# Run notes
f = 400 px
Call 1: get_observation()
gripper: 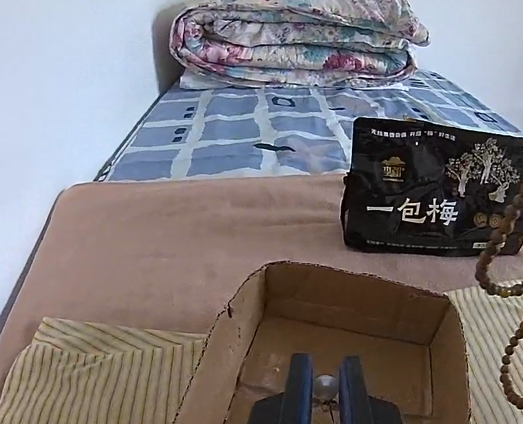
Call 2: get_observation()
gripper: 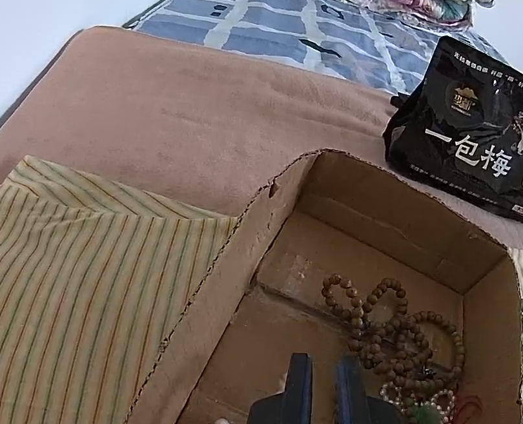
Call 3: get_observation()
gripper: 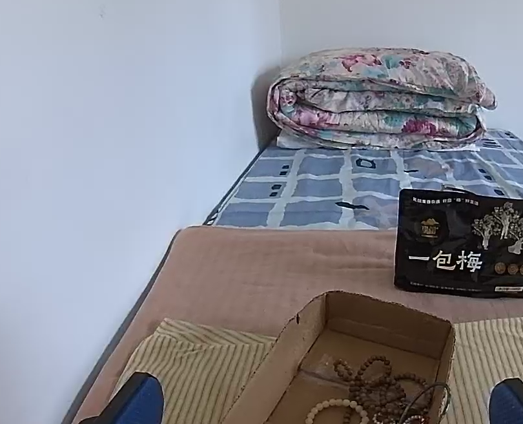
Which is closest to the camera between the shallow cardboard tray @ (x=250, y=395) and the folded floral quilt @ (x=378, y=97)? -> The shallow cardboard tray.
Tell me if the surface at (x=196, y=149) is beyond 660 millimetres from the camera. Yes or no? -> Yes.
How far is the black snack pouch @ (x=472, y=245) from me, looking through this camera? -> 515 millimetres.
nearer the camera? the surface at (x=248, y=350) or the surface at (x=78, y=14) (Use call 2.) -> The surface at (x=248, y=350).
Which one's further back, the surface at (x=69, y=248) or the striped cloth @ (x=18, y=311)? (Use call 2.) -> The surface at (x=69, y=248).
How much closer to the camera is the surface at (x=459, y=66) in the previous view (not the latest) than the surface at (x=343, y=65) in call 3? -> 842 millimetres.
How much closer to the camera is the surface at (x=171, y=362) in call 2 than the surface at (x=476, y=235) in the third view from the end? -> 264 millimetres.
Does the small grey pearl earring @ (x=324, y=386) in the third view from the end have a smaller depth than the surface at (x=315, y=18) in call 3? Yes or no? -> Yes.
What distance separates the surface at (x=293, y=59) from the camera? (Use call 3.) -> 1658 millimetres.
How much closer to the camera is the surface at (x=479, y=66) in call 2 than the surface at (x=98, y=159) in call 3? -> 185 millimetres.
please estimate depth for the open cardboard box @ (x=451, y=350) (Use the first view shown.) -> 265 millimetres.
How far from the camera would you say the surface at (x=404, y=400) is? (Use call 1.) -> 270 millimetres.
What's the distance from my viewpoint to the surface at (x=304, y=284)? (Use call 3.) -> 598 millimetres.
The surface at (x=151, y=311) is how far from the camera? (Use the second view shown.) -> 224 millimetres.
